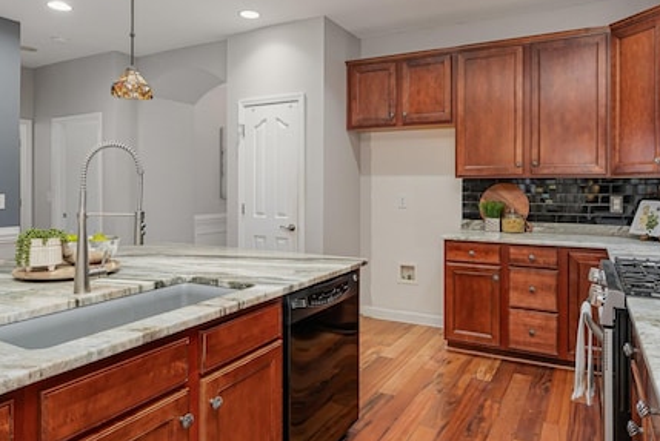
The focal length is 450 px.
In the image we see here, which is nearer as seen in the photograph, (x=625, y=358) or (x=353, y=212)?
(x=625, y=358)

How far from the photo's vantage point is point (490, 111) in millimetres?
3456

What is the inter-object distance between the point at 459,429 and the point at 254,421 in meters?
1.28

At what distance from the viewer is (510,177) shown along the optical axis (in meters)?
3.50

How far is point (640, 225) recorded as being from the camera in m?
3.06

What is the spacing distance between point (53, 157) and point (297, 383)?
502 cm

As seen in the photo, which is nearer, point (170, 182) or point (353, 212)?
point (353, 212)

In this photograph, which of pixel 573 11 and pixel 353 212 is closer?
pixel 573 11

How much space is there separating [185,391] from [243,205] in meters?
2.83

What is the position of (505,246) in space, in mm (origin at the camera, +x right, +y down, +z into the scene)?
(1271, 180, 3227)

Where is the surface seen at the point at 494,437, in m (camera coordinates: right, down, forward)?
(0.86, 1.11, 2.39)

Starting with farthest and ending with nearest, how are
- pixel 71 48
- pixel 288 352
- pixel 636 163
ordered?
1. pixel 71 48
2. pixel 636 163
3. pixel 288 352

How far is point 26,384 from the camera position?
1.05m

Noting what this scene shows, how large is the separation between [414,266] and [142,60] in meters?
3.67

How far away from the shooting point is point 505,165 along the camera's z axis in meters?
3.43

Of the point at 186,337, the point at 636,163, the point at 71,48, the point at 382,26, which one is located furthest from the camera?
the point at 71,48

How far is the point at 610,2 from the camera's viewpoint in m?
3.17

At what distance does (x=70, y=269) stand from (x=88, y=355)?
2.85ft

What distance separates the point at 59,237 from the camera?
1.94 metres

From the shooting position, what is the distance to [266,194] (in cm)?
407

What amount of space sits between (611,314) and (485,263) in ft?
5.79

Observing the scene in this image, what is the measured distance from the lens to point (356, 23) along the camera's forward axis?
3807 mm

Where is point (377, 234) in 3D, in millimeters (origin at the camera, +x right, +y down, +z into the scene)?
(468, 119, 4353)
